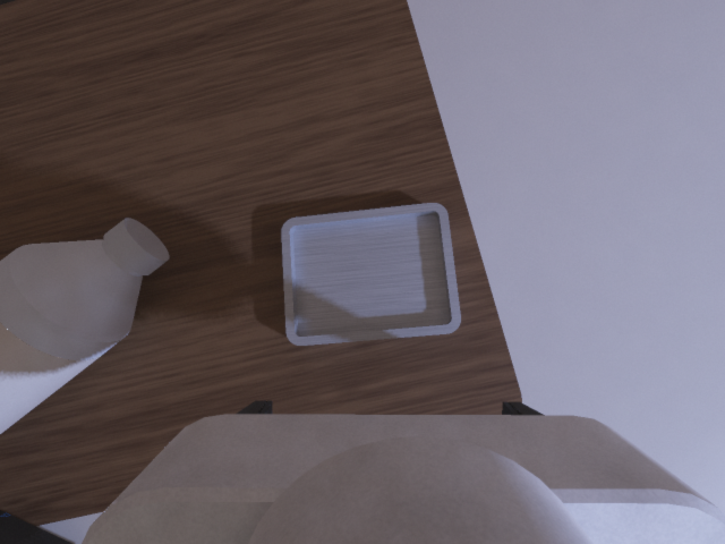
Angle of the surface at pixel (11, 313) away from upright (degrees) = 74
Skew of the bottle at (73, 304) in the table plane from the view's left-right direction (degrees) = 38
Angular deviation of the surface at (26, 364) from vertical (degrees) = 37
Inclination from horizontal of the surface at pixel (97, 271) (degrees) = 42
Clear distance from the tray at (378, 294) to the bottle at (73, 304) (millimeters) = 63
